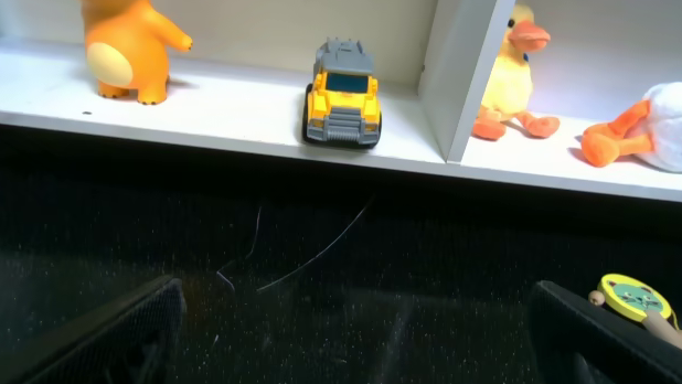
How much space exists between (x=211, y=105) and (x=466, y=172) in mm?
241

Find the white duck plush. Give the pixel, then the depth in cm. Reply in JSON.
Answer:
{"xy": [670, 125], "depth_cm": 30.7}

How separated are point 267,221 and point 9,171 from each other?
283 millimetres

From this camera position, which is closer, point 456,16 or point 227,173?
point 456,16

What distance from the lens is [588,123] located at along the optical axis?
0.411 meters

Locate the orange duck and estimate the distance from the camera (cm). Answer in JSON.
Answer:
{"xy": [119, 44], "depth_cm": 28.7}

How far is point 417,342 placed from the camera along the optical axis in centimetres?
25.9

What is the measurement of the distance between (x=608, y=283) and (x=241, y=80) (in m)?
0.417

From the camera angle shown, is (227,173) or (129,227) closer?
(129,227)

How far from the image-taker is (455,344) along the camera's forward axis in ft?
0.858

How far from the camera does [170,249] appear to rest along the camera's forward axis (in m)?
0.305

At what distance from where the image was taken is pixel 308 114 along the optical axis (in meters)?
0.280

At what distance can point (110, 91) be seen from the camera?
0.321 m

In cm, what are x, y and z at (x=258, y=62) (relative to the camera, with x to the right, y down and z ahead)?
(-10.3, -16.3, 44.8)

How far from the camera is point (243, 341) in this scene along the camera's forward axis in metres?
0.243

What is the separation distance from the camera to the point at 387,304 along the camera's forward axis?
285mm

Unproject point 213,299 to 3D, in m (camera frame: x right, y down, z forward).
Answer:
(-0.097, 0.082, 0.268)

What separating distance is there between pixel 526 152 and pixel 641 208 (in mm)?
243
